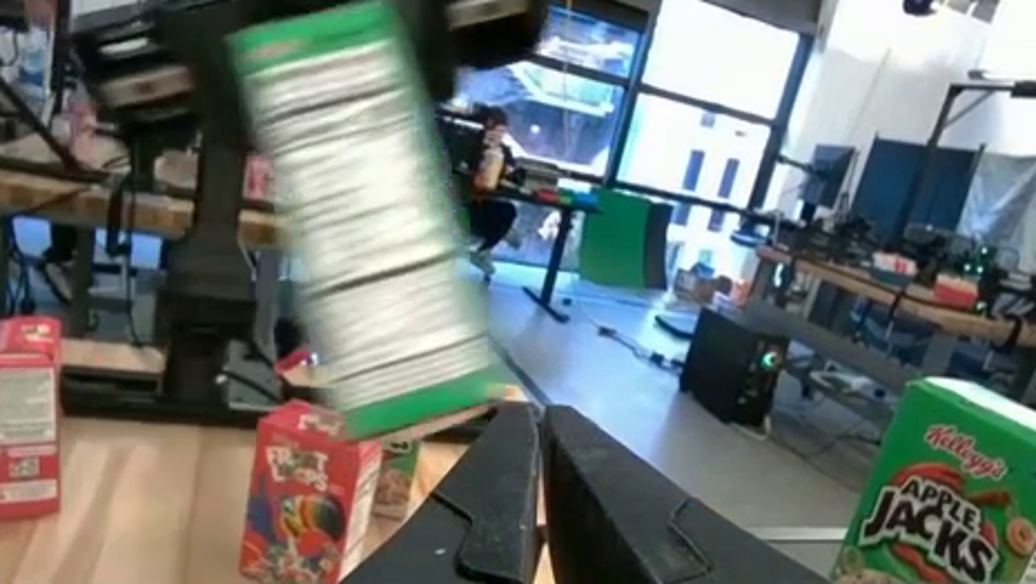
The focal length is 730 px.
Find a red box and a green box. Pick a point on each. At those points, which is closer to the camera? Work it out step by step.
Red box: pixel (21, 359), depth ≈ 47.1 cm
Green box: pixel (1001, 500), depth ≈ 25.9 cm
Depths: 25.9 < 47.1
Answer: green box
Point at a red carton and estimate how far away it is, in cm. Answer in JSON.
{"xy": [317, 469], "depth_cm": 46.3}
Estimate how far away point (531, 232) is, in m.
5.237
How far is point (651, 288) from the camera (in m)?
5.223
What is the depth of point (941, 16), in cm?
464.1
